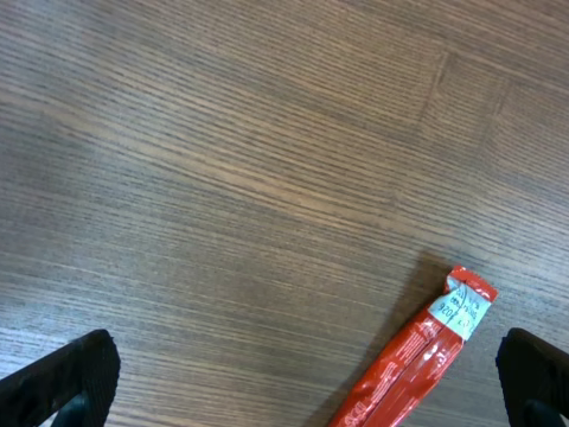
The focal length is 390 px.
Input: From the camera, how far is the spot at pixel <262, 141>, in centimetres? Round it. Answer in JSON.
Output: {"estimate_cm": 18}
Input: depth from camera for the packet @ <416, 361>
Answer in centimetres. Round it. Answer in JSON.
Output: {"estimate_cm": 19}
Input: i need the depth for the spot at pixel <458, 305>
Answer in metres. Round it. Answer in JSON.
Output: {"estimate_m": 0.19}
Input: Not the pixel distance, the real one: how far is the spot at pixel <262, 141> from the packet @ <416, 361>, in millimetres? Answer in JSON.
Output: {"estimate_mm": 135}
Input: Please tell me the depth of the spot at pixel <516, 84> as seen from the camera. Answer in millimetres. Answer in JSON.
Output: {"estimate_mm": 191}
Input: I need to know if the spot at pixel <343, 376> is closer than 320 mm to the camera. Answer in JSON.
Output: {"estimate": true}
